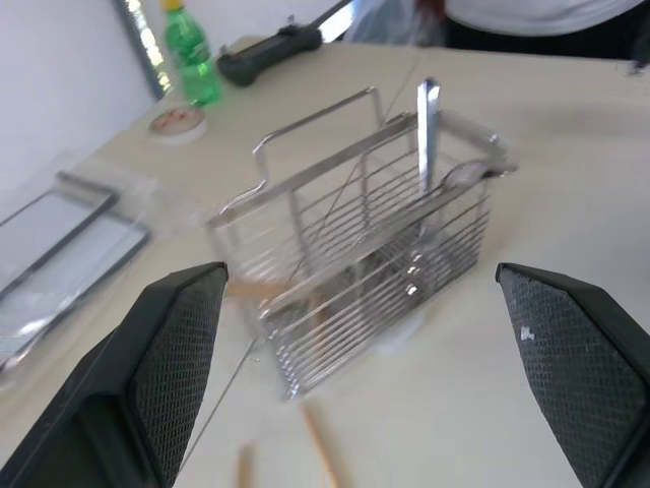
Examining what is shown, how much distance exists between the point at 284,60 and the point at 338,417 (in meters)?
0.67

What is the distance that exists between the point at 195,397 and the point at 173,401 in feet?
0.04

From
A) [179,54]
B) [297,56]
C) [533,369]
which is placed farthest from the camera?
[297,56]

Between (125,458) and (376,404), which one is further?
(376,404)

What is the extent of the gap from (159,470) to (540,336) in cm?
7.7

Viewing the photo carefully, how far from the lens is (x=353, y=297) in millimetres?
328

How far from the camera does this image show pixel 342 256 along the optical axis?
0.24 metres

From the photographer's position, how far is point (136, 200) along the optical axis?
1.664 feet

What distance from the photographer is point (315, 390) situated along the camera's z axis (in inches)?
12.41

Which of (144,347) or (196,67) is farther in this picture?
(196,67)

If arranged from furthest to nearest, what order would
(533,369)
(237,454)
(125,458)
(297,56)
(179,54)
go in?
(297,56)
(179,54)
(237,454)
(533,369)
(125,458)

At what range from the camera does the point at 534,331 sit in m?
0.09

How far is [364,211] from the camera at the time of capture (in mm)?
428

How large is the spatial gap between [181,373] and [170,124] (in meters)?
0.62

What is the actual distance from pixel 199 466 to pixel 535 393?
27.1 centimetres

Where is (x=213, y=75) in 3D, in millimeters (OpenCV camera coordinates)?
(-180, -282, 657)

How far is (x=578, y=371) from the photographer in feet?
0.23

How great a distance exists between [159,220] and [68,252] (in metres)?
0.10

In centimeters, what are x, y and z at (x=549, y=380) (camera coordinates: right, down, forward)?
(4.6, 2.7, 8.2)

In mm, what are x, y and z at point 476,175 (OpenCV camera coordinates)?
(93, -44, 243)

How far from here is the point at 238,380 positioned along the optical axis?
32.8 cm

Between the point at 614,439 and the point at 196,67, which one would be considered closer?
the point at 614,439

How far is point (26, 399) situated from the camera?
34.2 centimetres
